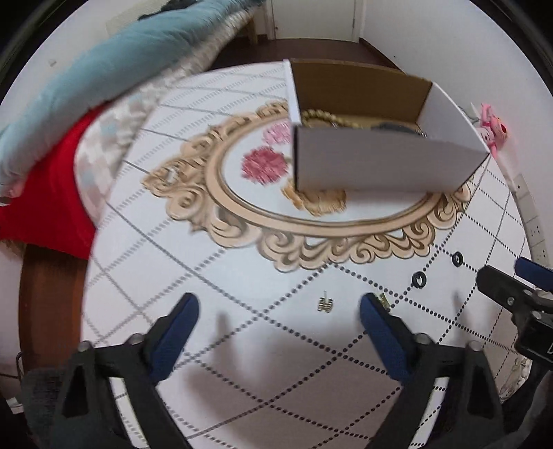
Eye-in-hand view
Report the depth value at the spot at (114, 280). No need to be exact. about 153 mm
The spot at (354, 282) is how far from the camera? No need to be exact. about 144 mm
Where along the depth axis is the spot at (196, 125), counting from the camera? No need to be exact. about 224 mm
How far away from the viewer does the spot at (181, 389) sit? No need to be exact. about 117 mm
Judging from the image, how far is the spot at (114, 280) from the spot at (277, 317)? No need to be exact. about 156 mm
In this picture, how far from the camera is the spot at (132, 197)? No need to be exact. about 188 mm
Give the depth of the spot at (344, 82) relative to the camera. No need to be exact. about 173 mm
